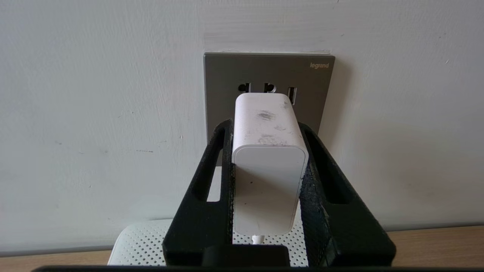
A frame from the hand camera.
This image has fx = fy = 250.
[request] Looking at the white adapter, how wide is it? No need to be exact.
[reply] 3 cm.
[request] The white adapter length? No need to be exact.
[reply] 7 cm.
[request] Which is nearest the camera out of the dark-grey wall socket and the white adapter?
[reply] The white adapter.
